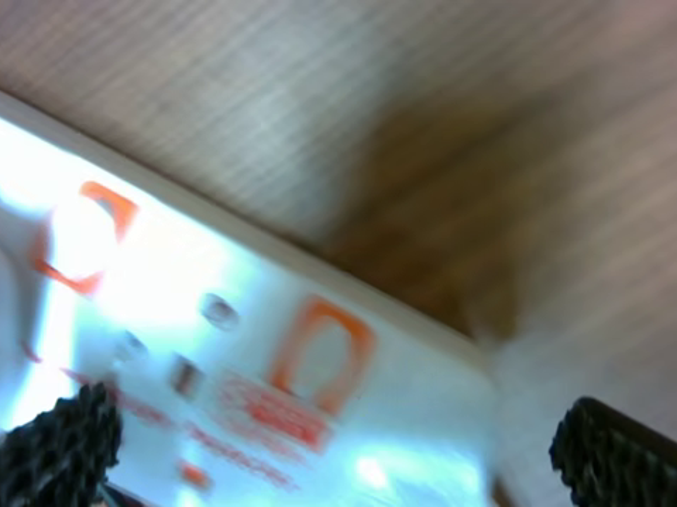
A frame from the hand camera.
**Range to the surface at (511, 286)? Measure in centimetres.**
~12.4 centimetres

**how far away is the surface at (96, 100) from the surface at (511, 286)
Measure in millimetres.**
~121 millimetres

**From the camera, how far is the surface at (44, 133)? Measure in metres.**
~0.107 metres

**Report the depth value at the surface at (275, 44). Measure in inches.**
~4.5 inches

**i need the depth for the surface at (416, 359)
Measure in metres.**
~0.104 metres

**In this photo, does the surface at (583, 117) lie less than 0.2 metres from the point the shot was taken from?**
yes

